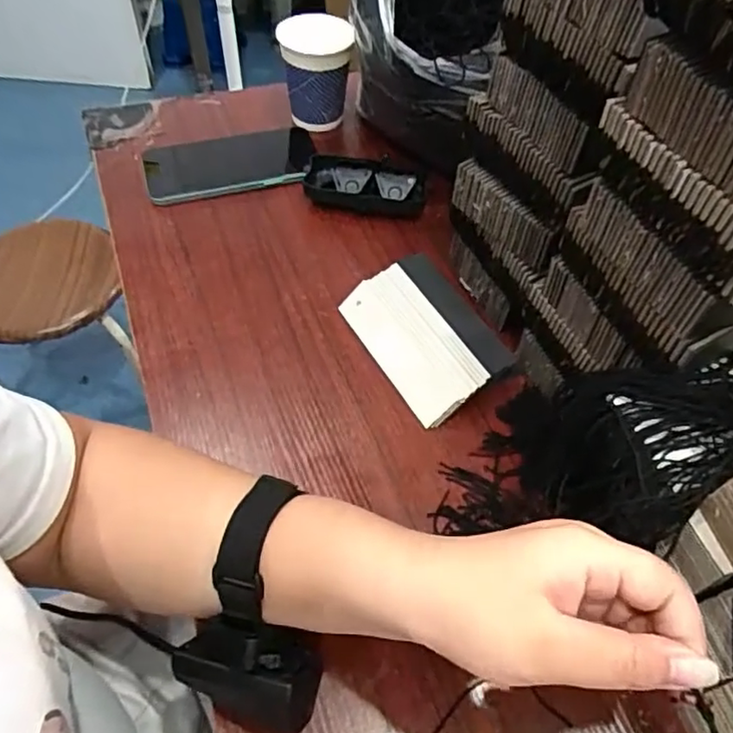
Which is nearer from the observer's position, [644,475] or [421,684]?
[644,475]

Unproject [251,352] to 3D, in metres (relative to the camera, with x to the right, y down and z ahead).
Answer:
(-0.086, -0.011, 0.454)

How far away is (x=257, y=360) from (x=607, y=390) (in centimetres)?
24.6

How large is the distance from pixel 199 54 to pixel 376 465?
2142 mm

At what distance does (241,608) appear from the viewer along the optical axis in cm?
29.3

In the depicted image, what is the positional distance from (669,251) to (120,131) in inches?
21.05

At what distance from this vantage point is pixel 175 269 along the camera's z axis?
1.634 ft

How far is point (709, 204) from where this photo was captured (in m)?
0.260

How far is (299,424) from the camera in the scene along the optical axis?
1.392 feet

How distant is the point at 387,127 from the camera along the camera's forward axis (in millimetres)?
631

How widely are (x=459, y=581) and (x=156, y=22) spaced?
241.3 centimetres

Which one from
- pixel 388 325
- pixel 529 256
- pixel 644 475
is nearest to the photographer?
pixel 644 475

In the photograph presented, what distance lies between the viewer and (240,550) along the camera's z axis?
28.8cm

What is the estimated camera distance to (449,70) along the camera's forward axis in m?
0.473

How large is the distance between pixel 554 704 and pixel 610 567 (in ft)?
0.445

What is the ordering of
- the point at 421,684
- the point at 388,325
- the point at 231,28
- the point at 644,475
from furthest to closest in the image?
the point at 231,28
the point at 388,325
the point at 421,684
the point at 644,475

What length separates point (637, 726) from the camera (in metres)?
0.324

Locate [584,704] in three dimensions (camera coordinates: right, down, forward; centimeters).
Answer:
(11.6, 18.0, 32.5)

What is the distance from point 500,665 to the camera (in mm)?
228

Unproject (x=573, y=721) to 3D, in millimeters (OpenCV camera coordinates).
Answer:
(109, 187, 322)

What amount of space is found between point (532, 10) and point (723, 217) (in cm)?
18.6

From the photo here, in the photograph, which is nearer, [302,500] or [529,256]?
[302,500]

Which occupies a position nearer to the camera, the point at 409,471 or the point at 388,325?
the point at 409,471
